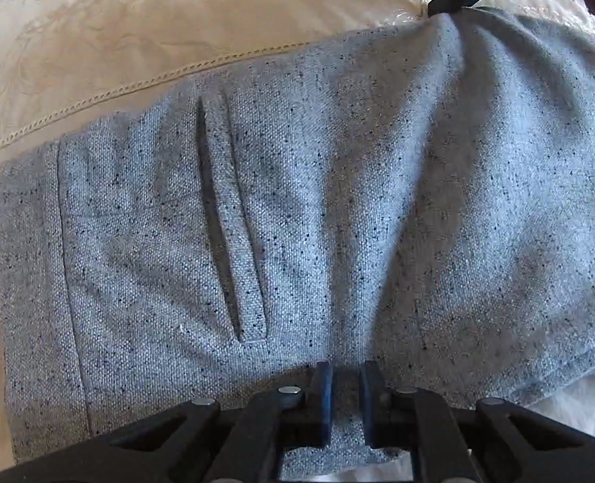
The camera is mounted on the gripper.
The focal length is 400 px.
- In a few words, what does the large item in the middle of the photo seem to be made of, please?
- Speckled woven fabric
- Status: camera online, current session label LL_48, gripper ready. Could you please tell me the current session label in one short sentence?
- The current session label is LL_48.
- Distance from camera to the pocket slit located at (223, 226): does it exceed 300 millimetres?
- nope
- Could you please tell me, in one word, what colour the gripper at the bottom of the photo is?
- Black
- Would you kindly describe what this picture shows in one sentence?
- A speckled grey-blue garment with a slit pocket lies on a cream cloth surface, with a black gripper at the bottom edge of the view.
